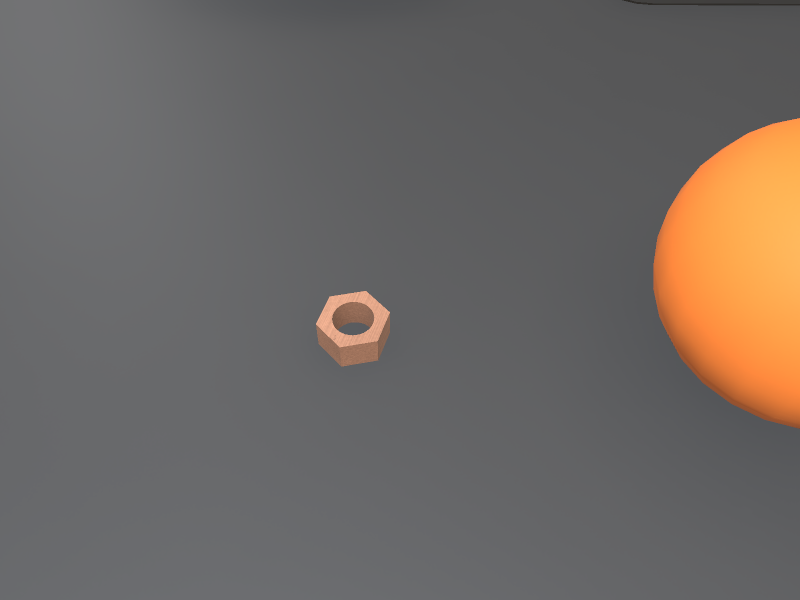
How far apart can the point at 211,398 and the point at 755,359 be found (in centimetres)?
14.4

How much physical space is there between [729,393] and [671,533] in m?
0.039

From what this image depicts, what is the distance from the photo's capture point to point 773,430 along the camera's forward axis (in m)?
0.209

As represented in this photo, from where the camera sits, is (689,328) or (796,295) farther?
(689,328)

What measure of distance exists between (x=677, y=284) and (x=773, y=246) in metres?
0.027

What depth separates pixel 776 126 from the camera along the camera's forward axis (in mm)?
187

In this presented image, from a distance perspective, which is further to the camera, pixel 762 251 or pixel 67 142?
pixel 67 142

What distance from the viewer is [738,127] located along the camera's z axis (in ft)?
0.964

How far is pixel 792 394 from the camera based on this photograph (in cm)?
17.4

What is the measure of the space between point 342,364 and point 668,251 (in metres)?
0.096

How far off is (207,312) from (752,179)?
0.159m

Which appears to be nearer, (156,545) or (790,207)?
(790,207)

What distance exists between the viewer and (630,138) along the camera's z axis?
0.289 m

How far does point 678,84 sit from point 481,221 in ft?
0.392

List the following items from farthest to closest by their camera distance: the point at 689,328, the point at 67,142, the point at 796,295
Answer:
the point at 67,142
the point at 689,328
the point at 796,295

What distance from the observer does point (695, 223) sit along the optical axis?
184mm

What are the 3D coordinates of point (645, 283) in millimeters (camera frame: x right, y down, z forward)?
(80, -5, 243)

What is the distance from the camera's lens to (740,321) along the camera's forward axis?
17.2 cm

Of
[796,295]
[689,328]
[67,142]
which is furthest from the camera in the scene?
[67,142]

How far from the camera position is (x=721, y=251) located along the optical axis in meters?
0.175

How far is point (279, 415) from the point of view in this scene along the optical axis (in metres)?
0.211

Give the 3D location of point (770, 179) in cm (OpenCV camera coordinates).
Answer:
(8.5, -2.8, 17.2)

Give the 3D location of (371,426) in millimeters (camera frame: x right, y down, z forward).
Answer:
(-8, 36, 209)
